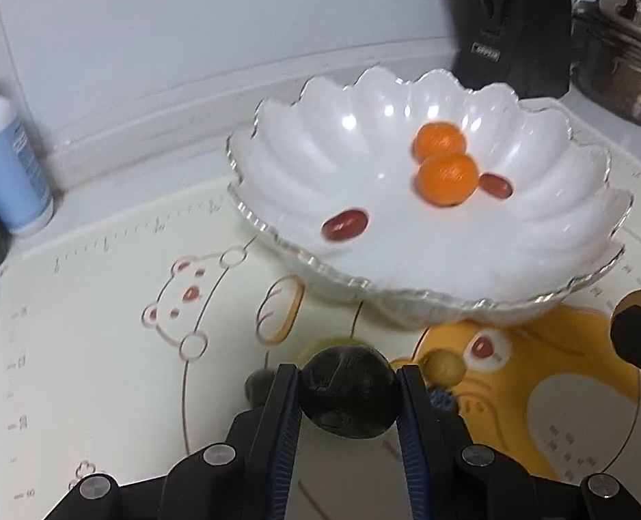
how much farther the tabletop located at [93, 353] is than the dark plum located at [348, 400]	143 mm
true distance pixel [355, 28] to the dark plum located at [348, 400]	458 mm
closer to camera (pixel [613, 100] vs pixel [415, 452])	Pixel [415, 452]
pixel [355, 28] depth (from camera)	441 mm
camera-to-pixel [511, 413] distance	207 mm
